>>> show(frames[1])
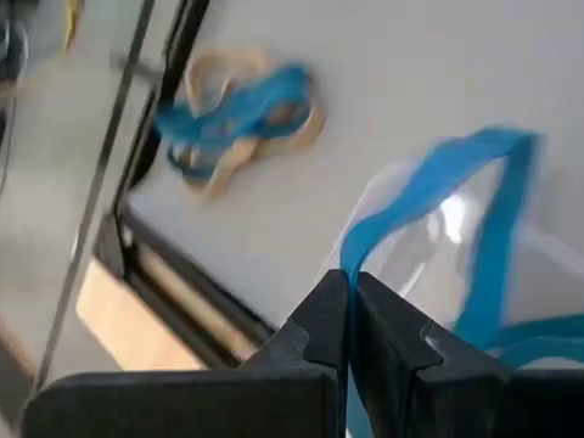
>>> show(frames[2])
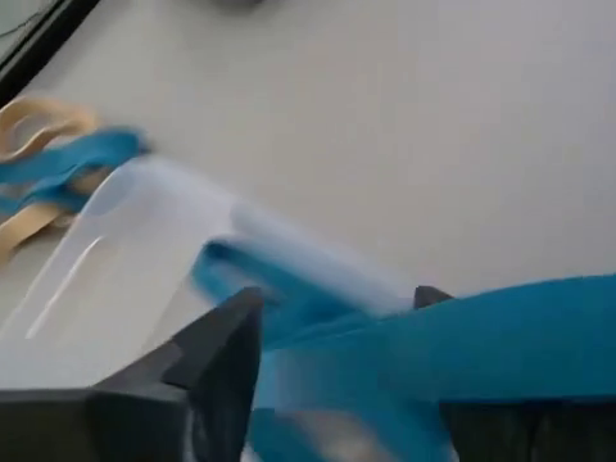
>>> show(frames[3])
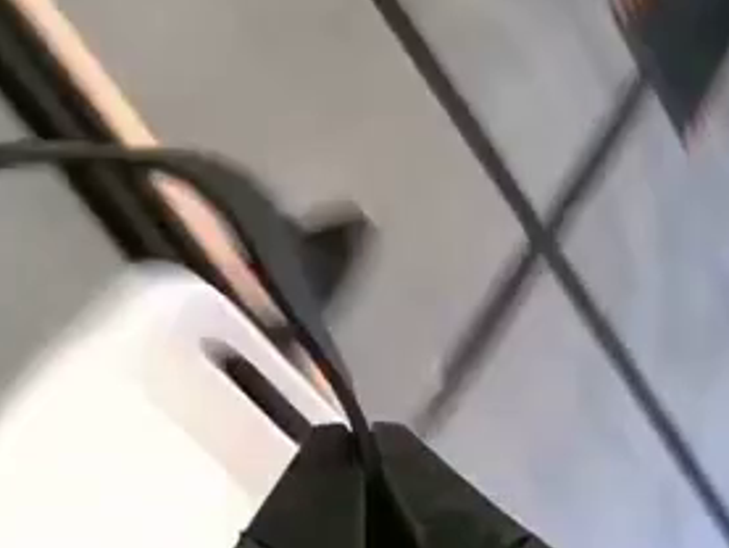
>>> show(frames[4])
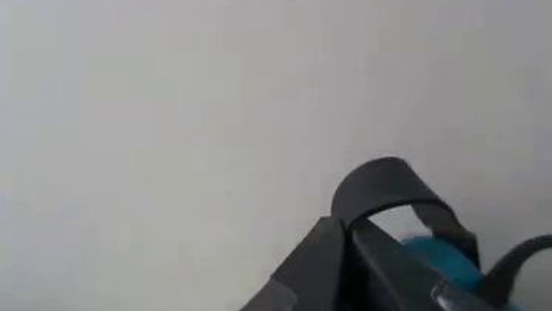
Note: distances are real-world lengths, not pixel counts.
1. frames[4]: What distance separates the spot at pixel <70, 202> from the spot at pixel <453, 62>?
Around 20.8 cm, point to point.
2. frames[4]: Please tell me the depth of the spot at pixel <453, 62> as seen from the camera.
Looks like 22.6 cm.
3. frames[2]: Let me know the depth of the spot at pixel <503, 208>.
The camera is 22.0 cm from the spot at pixel <503, 208>.
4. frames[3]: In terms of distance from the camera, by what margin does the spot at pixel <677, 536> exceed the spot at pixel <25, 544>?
Roughly 187.4 cm.
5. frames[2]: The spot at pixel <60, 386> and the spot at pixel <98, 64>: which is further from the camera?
The spot at pixel <98, 64> is farther.
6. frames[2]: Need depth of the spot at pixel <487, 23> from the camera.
It's about 25.7 cm away.
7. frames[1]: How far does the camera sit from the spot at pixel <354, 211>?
About 29.9 cm from the camera.
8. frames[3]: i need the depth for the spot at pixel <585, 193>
About 222.3 cm from the camera.
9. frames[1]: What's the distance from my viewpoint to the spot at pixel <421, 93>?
27.2 cm, roughly.
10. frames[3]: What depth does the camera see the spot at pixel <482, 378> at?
It's about 178.3 cm away.
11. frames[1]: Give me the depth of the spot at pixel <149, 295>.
Roughly 39.6 cm from the viewpoint.
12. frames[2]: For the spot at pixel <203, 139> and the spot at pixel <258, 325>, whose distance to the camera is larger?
That would be the spot at pixel <203, 139>.
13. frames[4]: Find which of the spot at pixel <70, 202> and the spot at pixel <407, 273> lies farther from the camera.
I'd go with the spot at pixel <70, 202>.
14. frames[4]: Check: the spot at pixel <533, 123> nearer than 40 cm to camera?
Yes
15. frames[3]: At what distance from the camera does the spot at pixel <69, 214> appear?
Approximately 32.6 cm.
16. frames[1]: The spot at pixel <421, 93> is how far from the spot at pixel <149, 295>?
Straight line: 31.0 cm.
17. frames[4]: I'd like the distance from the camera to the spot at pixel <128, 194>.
Looks like 25.1 cm.
